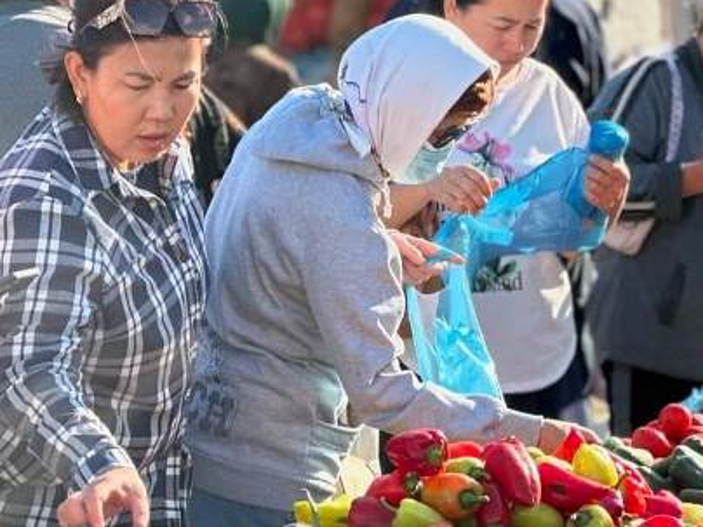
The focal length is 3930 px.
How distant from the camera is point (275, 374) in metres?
6.73

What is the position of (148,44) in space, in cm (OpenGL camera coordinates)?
(-32, 34, -619)

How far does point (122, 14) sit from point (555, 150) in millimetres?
3392

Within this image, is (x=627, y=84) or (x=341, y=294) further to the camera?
(x=627, y=84)

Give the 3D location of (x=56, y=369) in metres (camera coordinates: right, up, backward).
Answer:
(-0.44, -0.16, -5.83)

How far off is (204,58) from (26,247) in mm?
882

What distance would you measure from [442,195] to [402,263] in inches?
19.9

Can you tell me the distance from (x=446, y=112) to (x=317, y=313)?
459 mm

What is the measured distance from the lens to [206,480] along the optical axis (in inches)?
268

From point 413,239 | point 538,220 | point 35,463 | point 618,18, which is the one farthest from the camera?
point 618,18

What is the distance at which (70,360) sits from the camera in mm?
5921

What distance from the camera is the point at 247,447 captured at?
6755 mm

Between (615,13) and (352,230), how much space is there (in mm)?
14097

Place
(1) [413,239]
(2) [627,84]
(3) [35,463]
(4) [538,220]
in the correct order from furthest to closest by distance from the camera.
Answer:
(2) [627,84] > (4) [538,220] > (1) [413,239] > (3) [35,463]

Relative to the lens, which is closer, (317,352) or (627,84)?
(317,352)

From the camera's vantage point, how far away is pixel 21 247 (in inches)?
228

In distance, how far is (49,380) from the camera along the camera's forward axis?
5801 mm

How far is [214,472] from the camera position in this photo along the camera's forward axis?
680 cm

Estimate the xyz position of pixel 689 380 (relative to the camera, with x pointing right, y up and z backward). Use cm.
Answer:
(94, -32, -1091)

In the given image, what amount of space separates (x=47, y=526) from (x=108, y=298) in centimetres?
39

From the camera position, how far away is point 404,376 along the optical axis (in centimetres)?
660

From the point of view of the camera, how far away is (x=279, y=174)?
21.9 ft
